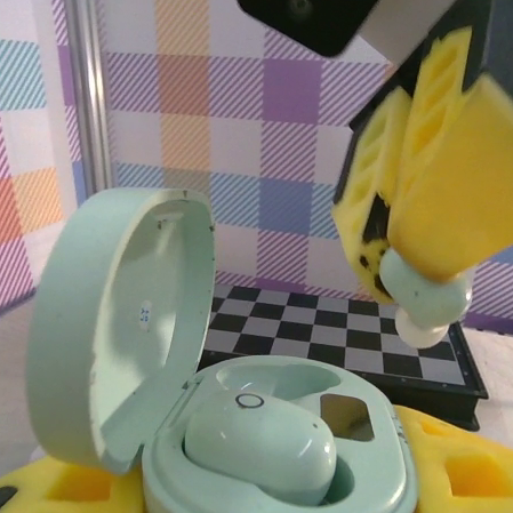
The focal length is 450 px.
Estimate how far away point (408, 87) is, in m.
0.14
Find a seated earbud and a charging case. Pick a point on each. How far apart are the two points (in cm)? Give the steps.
Seated earbud: at (263, 440), depth ~ 5.7 cm
Charging case: at (126, 294), depth ~ 7.4 cm
Offset in the image plane ~ 2.9 cm
Depth offset = 7.4 - 5.7 = 1.7 cm
Straight-line distance = sqrt(offset in the image plane**2 + depth offset**2) = sqrt(2.9**2 + 1.7**2) = 3.4 cm
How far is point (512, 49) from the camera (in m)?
0.09
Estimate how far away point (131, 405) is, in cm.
7.5
